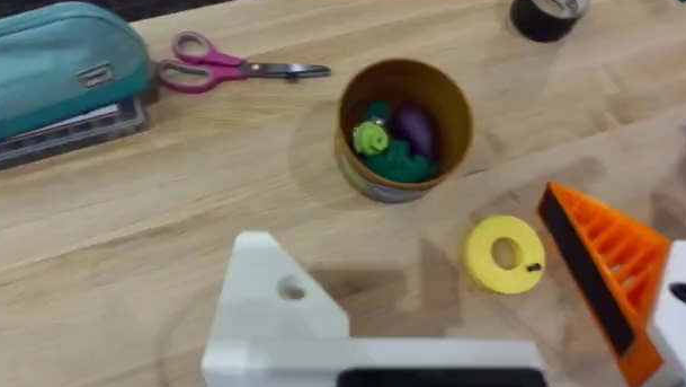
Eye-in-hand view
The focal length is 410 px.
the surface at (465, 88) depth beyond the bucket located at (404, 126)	9 centimeters.
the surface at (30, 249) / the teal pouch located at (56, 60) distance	21 centimeters.
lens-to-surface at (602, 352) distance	46 centimeters.
